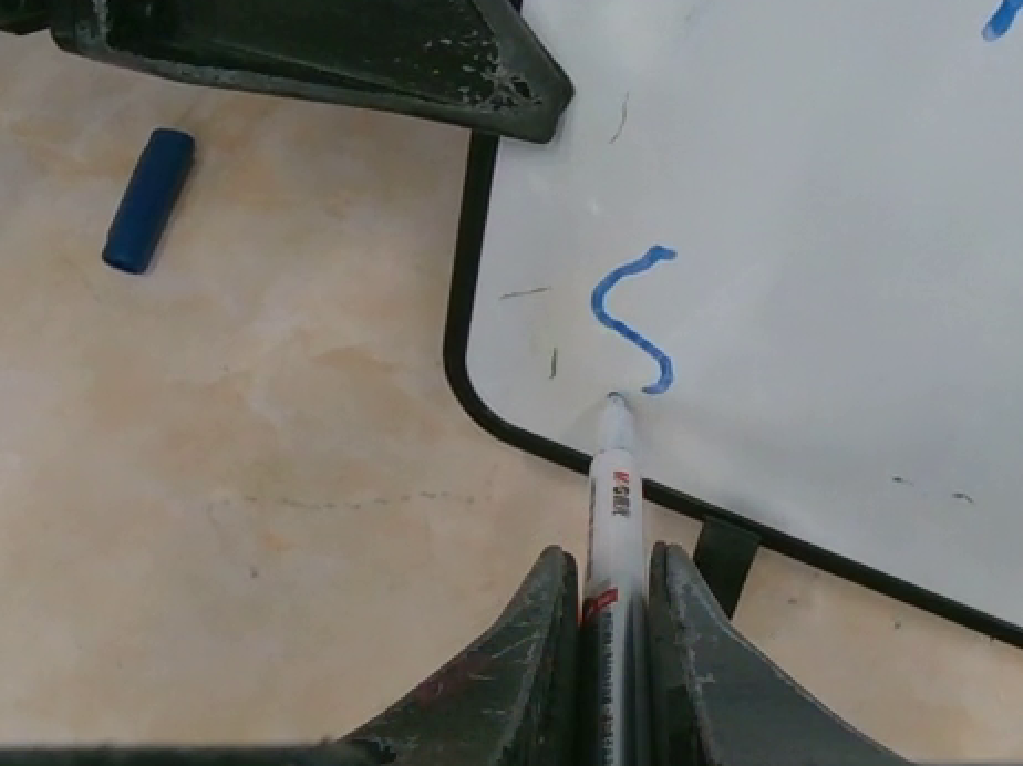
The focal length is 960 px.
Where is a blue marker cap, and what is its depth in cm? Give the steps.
Pixel: (147, 200)
Edge pixels: (119, 268), (179, 132)
Span in the image = sqrt((179 - 119)^2 + (268 - 132)^2) = 149 px
Actual span: about 4.2 cm
Distance from the camera = focal length * actual span / span in the image = 960 * 4.2 / 149 = 27.1 cm
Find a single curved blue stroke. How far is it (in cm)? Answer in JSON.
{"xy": [598, 299], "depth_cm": 21.4}
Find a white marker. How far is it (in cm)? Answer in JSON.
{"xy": [612, 528], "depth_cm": 15.8}
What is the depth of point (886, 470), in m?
0.21
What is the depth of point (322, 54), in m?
0.17
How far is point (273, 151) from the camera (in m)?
0.28
